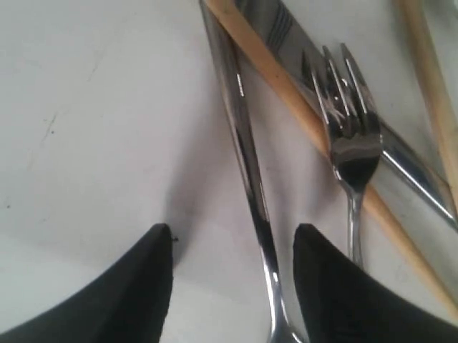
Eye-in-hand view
[request] Looking through the gripper camera, what's the vertical distance between the gripper's aim line and the chopstick near (430, 76)? [centimetres] Roughly is fine. Use signs: + is up.
[reply] 5
[request] Looking through the gripper camera, what's the vertical distance between the gripper's aim line and the steel fork near (352, 124)? [centimetres] Roughly is fine. Use signs: + is up.
[reply] 4
[request] Quick one: lateral offset from the jaws to the steel fork near (352, 124)? [centimetres] Roughly is fine. Positive means right.
[reply] 4
[request] right of the claw: the chopstick near (430, 76)? Return a boolean.
[reply] true
